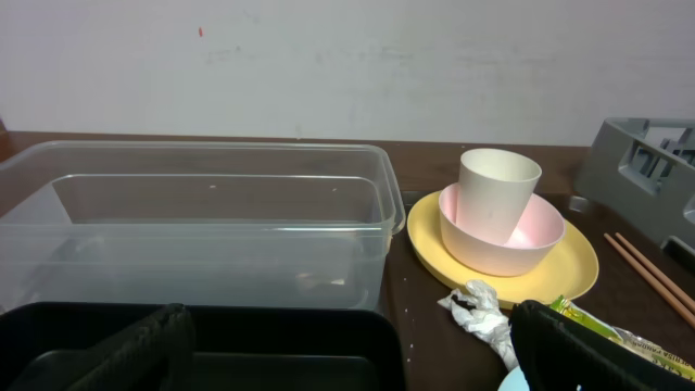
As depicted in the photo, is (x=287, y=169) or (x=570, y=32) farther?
(x=570, y=32)

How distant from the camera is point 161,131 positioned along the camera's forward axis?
57.5 cm

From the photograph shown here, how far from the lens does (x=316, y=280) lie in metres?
0.256

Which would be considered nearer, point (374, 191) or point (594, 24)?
point (374, 191)

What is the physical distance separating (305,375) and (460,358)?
0.377 feet

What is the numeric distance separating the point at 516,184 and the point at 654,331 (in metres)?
0.163

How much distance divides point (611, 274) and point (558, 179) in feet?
0.664

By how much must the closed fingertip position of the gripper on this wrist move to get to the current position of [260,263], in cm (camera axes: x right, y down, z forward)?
(-6.0, 1.2, 14.5)

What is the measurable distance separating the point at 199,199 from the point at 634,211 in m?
0.475

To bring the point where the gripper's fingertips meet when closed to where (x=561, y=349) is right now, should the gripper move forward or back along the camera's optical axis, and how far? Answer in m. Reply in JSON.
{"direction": "back", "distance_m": 0.025}

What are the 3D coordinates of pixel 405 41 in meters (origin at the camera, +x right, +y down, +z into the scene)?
(0.082, -0.228, 0.518)

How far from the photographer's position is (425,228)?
383 mm

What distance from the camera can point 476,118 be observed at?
1.914 ft

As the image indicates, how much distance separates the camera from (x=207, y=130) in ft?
1.890

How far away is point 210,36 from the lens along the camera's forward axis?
50.4cm

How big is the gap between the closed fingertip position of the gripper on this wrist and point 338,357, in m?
0.183

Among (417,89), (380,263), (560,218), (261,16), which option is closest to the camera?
(380,263)

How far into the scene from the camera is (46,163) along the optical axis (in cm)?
31.3

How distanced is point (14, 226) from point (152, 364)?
0.673ft

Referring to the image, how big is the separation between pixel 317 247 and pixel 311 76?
374 millimetres

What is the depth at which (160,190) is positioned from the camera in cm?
34.9

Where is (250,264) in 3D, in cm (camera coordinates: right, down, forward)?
(-6.8, 4.6, 24.0)

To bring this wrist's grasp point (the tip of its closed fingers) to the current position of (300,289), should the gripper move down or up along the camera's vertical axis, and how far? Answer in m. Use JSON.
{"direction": "down", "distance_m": 0.034}

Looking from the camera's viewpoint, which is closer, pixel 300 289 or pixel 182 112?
pixel 300 289

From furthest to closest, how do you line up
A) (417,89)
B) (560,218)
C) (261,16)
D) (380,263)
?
(417,89) > (261,16) > (560,218) > (380,263)

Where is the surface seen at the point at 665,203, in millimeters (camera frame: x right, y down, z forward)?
(324, 7, 359)

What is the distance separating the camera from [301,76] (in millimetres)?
537
